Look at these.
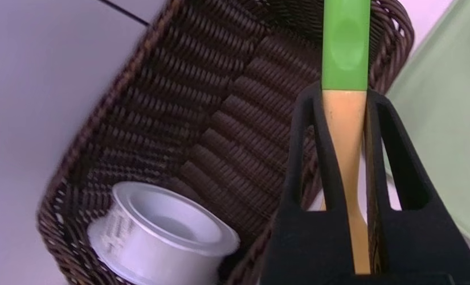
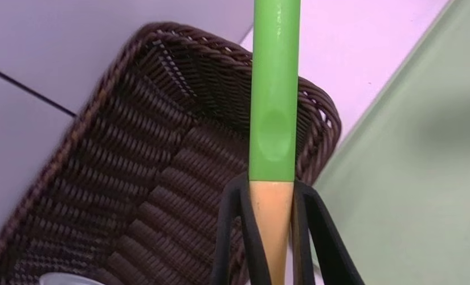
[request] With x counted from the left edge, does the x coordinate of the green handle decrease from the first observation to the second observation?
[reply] Yes.
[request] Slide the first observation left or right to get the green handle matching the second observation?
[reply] Left.
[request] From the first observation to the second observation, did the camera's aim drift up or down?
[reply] Up.
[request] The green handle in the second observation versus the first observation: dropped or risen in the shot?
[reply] Dropped.
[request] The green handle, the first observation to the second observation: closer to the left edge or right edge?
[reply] Left edge.
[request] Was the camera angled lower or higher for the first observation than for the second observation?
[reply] Lower.
